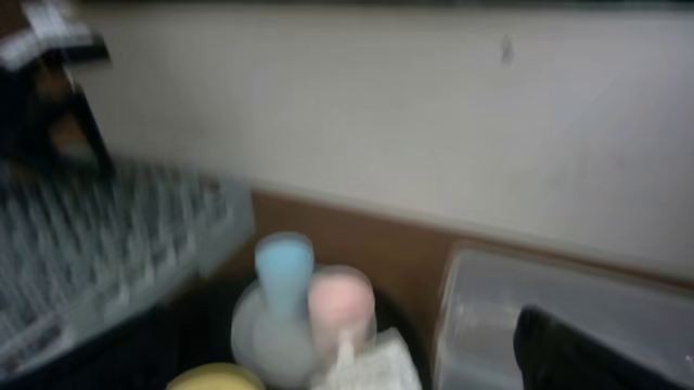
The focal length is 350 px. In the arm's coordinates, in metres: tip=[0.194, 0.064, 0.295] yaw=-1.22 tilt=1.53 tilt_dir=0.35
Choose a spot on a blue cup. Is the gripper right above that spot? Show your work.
Blue cup: at (285, 248)
Going straight down, the gripper lands: below the picture
Offset right in the picture ≈ -0.077 m
Offset up in the picture ≈ 0.336 m
Picture right, in the arm's axes = (cos(yaw), sin(yaw)) = (cos(-1.22), sin(-1.22)) = (0.344, -0.939)
Picture up, in the arm's axes = (-sin(yaw), cos(yaw)) = (0.939, 0.344)
Move = offset right * picture right + offset up * picture up = -0.077 * (0.344, -0.939) + 0.336 * (0.939, 0.344) = (0.289, 0.188) m
Target = tip + move = (0.194, 0.064) + (0.289, 0.188) = (0.483, 0.252) m
Length of the move = sqrt(0.289^2 + 0.188^2) = 0.345 m
Lined up (within 0.02 m)? 0.345 >= 0.02, so no
